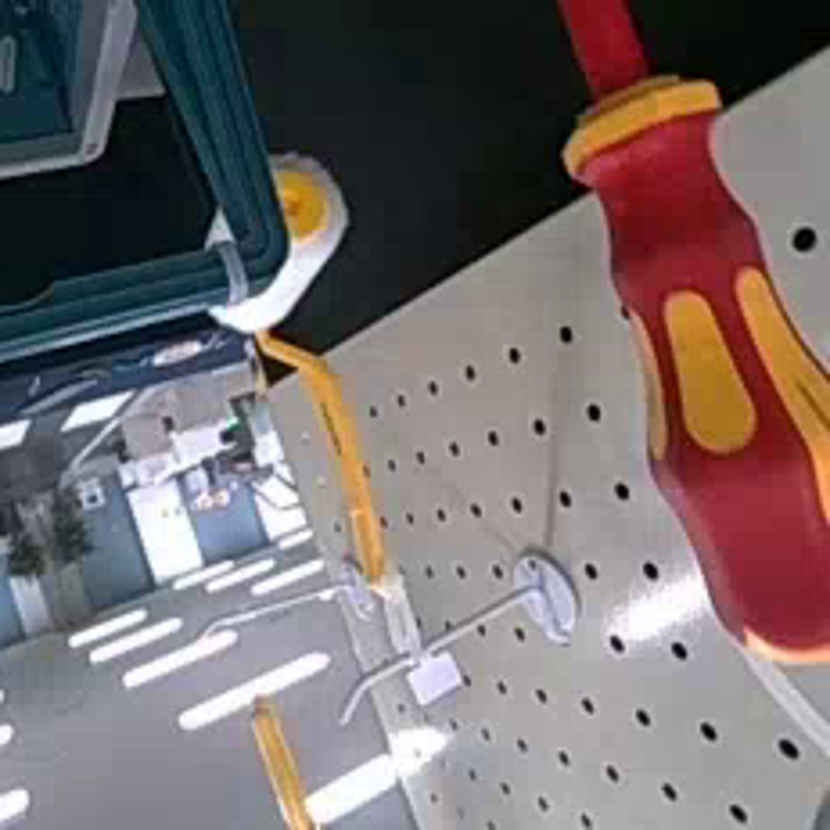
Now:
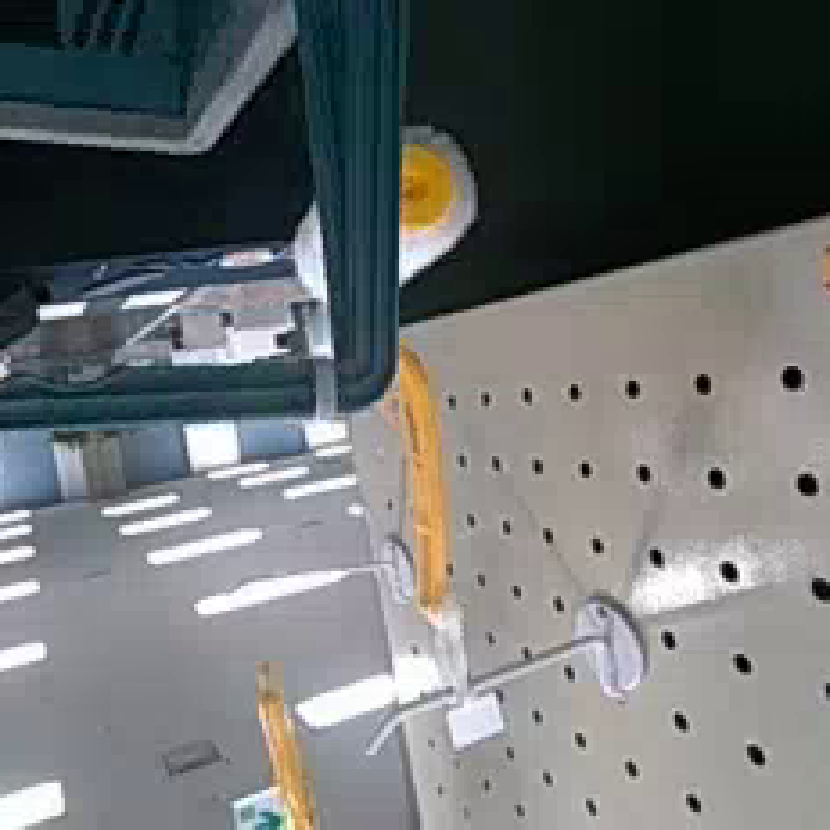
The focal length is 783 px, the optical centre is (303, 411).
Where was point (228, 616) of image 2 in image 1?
[215, 724]
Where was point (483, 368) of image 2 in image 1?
[393, 376]
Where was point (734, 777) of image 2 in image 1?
[668, 679]
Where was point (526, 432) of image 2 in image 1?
[439, 421]
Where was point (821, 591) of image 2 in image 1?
hidden
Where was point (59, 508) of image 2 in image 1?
[24, 645]
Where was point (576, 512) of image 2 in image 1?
[494, 479]
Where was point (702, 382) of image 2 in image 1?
[565, 333]
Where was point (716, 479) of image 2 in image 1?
[594, 413]
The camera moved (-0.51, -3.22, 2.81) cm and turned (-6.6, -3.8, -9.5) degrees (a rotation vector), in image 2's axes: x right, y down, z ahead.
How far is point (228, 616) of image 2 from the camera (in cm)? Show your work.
Same point in image 1: (215, 724)
Lens distortion: small
Corrected for the turn = (215, 724) rotated by (6.6, 3.8, 9.5) degrees = (228, 609)
Shift in y = 609 − 616 = -7 px, too small to triangulate
Estimated depth ≈ 392.8 cm
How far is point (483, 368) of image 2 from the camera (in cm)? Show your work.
Same point in image 1: (393, 376)
Lens distortion: small
Corrected for the turn = (393, 376) rotated by (6.6, 3.8, 9.5) degrees = (459, 304)
Shift in y = 304 − 368 = -64 px
Pixels from centre = 304 − 411 = -107 px
Depth = (focal length × move down − pixels from centre × move ahead) / shift = (783 × (-3.22) − (-107) × 2.81) / (-64) = (-2521.26 − (-300.67)) / (-64) = -2220.59 / (-64) = 34.7 cm
